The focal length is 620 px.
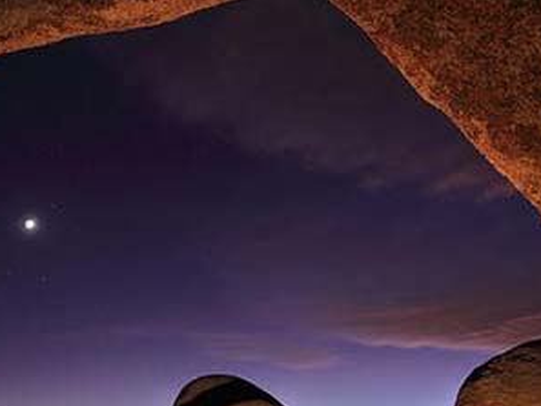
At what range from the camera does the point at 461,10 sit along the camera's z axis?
2378 millimetres

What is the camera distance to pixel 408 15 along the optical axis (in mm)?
2516

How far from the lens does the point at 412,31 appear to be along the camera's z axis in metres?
2.56

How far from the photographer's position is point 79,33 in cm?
296

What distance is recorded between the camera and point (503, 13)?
7.55 feet

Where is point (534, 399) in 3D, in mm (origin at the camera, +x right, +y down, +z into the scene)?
(1451, 1125, 3694)

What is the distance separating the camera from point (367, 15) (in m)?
2.62

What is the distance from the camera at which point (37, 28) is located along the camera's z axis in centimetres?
288

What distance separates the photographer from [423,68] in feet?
8.73

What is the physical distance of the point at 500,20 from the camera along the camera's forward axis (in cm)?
232
